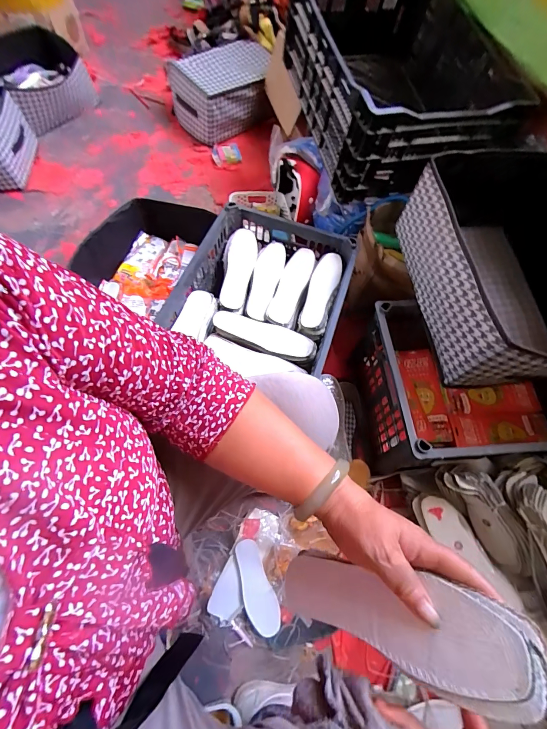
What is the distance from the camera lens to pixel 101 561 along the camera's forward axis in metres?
0.229

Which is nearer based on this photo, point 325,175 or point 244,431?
point 244,431

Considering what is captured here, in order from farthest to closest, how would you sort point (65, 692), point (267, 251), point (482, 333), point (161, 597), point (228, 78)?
point (228, 78) → point (267, 251) → point (482, 333) → point (161, 597) → point (65, 692)

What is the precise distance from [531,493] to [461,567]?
51.4 cm

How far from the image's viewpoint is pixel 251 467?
0.330 metres

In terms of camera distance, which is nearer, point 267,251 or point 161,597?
point 161,597

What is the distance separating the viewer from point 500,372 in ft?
1.904

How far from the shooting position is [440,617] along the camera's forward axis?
253 mm

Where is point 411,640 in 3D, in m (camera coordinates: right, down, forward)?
(0.107, 0.214, 0.263)

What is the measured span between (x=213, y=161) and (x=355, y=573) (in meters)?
1.512

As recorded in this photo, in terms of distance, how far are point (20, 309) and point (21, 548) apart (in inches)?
5.14

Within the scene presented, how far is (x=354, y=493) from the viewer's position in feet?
1.017

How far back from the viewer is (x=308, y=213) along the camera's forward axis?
1095 mm

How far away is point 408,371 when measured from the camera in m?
0.890

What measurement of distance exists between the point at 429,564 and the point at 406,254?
657 millimetres

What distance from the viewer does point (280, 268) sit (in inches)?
35.27

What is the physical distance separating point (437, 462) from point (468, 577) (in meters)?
0.516

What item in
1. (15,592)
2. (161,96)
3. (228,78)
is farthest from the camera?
(161,96)

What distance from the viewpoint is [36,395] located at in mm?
196

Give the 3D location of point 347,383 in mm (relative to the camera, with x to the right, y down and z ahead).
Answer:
(196, 51, 899)

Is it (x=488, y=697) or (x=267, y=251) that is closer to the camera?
(x=488, y=697)

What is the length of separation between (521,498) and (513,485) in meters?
0.027

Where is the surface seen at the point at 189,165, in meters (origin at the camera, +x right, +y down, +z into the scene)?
(-0.354, -0.841, 1.432)
